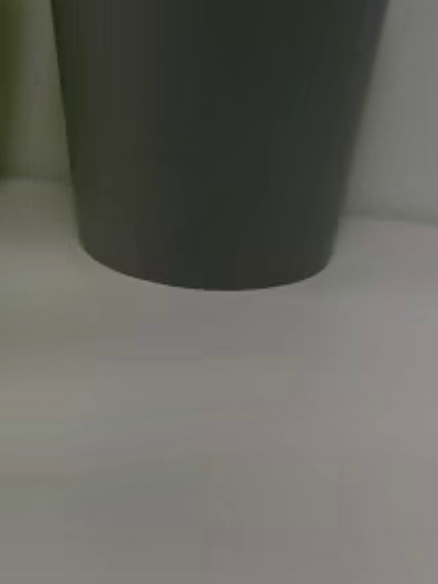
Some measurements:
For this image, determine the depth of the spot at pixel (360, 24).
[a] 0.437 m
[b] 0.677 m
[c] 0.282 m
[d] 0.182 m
[a] 0.437 m
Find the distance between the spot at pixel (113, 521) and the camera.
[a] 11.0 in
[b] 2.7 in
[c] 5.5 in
[a] 11.0 in
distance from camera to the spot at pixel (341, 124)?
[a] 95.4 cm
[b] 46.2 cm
[b] 46.2 cm
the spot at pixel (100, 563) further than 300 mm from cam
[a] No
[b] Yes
[a] No
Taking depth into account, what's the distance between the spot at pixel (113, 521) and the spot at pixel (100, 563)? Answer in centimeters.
2.1 cm.
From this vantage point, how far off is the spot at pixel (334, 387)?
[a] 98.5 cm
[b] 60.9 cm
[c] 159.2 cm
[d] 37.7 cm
[d] 37.7 cm
